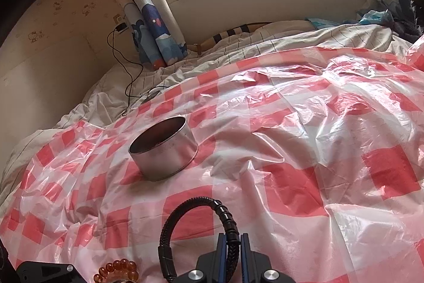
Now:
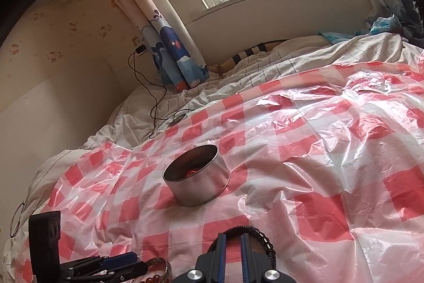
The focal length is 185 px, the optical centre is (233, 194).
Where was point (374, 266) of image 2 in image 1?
[352, 245]
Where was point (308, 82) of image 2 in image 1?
[288, 61]
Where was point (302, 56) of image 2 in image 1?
[285, 38]
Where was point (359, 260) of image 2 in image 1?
[336, 238]
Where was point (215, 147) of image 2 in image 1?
[183, 118]
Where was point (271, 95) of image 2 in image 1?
[248, 72]
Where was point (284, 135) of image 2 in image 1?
[257, 109]
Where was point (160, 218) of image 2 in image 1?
[125, 193]
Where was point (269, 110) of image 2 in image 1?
[244, 85]
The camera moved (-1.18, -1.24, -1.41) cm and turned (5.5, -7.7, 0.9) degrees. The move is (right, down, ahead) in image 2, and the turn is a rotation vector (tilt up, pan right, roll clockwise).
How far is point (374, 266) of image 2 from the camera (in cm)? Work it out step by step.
Match in image 1: (352, 245)
Lens distortion: too large to triangulate
Depth ≈ 10.7 cm
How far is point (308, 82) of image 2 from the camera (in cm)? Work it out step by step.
Match in image 1: (288, 61)
Lens distortion: too large to triangulate
Depth ≈ 37.2 cm
